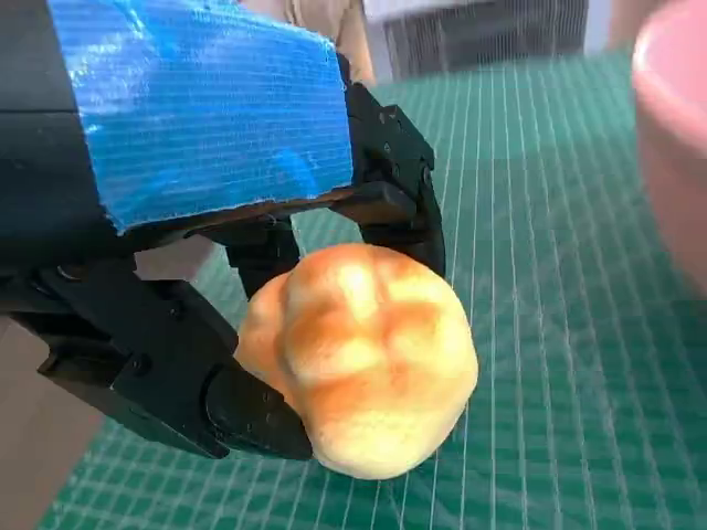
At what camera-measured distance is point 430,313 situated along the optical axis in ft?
0.369

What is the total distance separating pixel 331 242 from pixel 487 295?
0.325 feet

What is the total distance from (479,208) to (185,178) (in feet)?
0.701

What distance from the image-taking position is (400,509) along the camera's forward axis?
0.145 m

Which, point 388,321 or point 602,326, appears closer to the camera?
point 388,321

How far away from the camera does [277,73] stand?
0.239ft

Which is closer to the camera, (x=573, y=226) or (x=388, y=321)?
(x=388, y=321)

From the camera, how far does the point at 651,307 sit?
0.582 ft

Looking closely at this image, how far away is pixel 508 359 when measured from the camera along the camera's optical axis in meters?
0.176

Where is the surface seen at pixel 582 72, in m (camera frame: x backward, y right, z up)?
(-0.346, 0.186, 0.158)

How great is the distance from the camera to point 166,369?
0.077 metres

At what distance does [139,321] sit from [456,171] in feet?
0.811

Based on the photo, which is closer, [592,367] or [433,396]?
[433,396]

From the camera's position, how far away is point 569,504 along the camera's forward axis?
0.134m

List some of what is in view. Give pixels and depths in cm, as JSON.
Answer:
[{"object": "bread roll", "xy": [359, 358], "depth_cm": 11.0}]

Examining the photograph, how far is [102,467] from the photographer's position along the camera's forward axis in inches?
7.25

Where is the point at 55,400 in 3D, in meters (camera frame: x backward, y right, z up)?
(-0.219, -0.151, -0.068)

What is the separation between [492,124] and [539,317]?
0.185 meters
